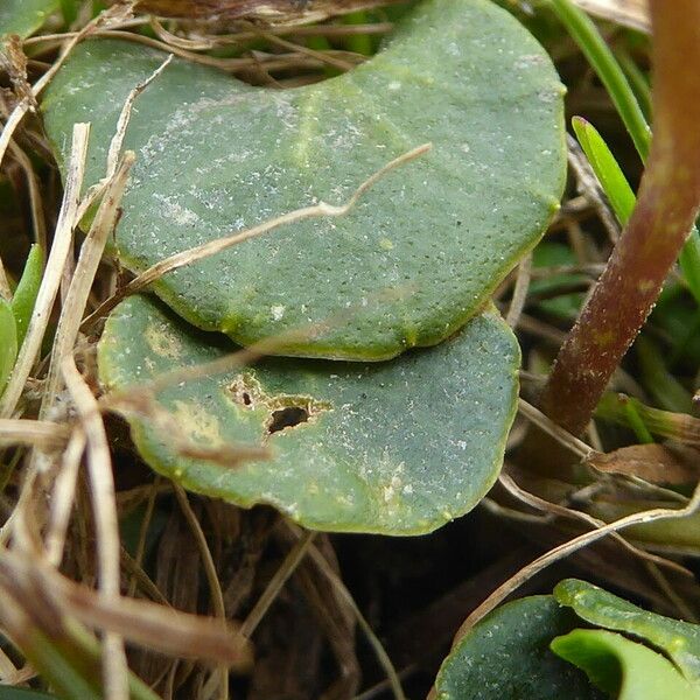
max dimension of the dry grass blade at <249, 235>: 1.6 cm.
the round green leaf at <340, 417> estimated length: 1.6 cm.
